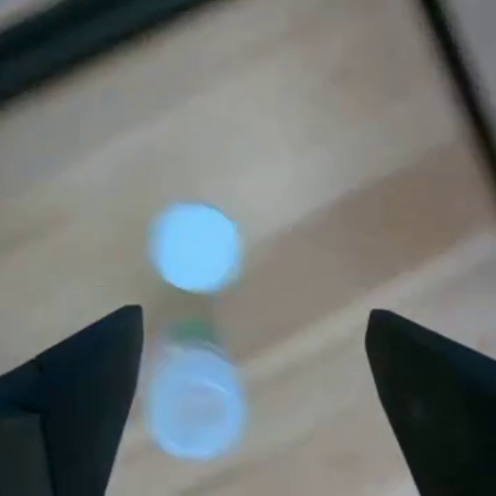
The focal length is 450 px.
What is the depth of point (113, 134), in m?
0.19
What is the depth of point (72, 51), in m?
0.17
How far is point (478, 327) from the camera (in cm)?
22.1
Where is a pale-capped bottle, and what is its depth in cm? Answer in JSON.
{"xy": [196, 248], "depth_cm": 13.4}
